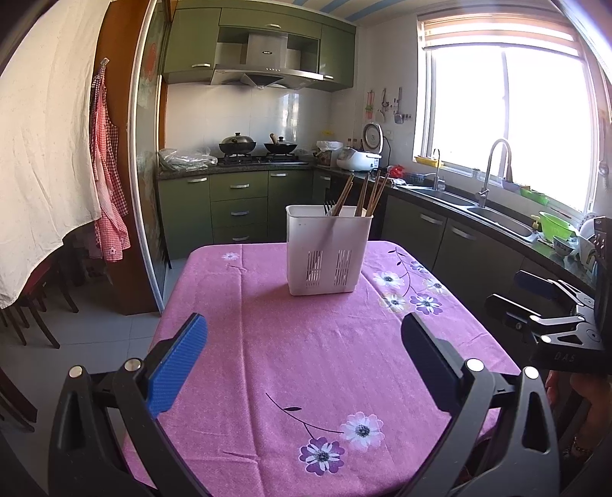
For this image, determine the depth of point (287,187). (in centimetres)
188.7
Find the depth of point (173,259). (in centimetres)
173.1
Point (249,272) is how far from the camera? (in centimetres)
49.9
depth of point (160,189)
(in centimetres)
144.8
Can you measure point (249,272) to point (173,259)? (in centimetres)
155.8
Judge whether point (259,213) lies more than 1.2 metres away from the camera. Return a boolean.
true
